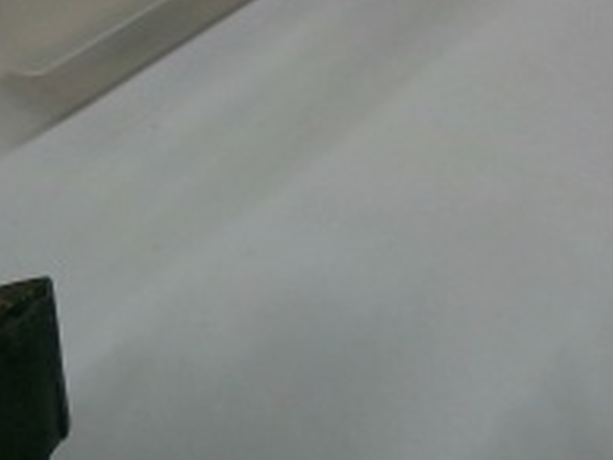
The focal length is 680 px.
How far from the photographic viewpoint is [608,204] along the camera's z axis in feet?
0.604

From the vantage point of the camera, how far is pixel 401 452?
0.455ft

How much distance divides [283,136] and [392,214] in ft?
0.137

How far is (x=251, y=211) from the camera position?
181 mm

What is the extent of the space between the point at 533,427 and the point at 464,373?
1.9 cm

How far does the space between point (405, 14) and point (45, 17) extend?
12.1cm

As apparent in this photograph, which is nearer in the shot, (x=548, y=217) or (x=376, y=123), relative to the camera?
(x=548, y=217)

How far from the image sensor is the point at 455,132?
0.660 feet

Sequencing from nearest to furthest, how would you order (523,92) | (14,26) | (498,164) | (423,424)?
1. (423,424)
2. (14,26)
3. (498,164)
4. (523,92)

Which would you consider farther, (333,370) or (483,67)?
(483,67)

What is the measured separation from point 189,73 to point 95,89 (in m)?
0.028

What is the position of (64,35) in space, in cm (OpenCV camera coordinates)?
(-6.2, -4.9, 18.0)

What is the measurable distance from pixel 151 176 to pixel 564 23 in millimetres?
152

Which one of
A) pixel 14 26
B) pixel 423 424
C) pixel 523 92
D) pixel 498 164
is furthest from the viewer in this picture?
pixel 523 92

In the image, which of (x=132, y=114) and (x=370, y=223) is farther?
(x=132, y=114)

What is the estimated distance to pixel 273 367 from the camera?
151 mm

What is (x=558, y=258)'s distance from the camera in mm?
172

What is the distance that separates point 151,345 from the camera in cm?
15.5

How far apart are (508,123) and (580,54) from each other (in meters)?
0.047

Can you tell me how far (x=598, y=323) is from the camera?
0.159 meters

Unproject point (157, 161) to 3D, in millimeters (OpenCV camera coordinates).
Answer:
(-41, -19, 192)

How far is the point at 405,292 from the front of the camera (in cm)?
16.5

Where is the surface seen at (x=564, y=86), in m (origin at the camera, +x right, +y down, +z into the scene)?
(0.082, -0.045, 0.216)
